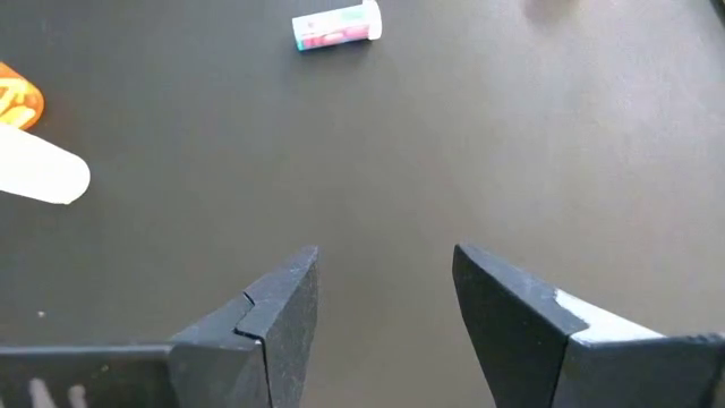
The fingertips would draw level with the white cap at (43,171) after a forward move of 4.0 in.
To point right at the white cap at (43,171), I need to shift 7.4 in left and 0.0 in up.
